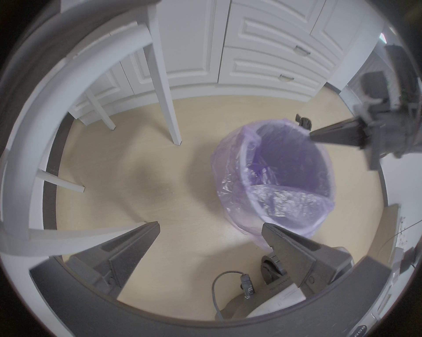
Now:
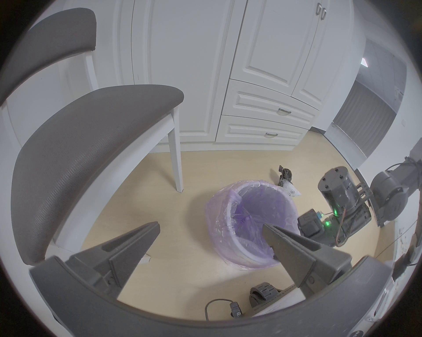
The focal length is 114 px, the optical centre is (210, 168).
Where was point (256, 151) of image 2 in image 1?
[268, 98]
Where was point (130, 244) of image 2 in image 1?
on the gripper
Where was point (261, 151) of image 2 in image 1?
[274, 98]
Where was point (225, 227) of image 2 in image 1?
[238, 182]
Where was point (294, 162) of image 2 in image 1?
[311, 115]
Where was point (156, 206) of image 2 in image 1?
[150, 164]
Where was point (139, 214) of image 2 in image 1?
[132, 176]
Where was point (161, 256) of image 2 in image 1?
[161, 222]
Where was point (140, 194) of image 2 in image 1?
[132, 153]
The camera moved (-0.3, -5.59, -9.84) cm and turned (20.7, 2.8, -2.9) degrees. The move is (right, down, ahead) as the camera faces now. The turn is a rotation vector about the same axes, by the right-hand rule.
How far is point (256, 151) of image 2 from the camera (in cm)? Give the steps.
Same point in image 1: (268, 98)
Lens distortion: too large to triangulate
Depth ≈ 83.9 cm
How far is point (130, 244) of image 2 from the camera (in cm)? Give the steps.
Same point in image 1: it moves with the camera, so can't triangulate
Depth ≈ 5.2 cm
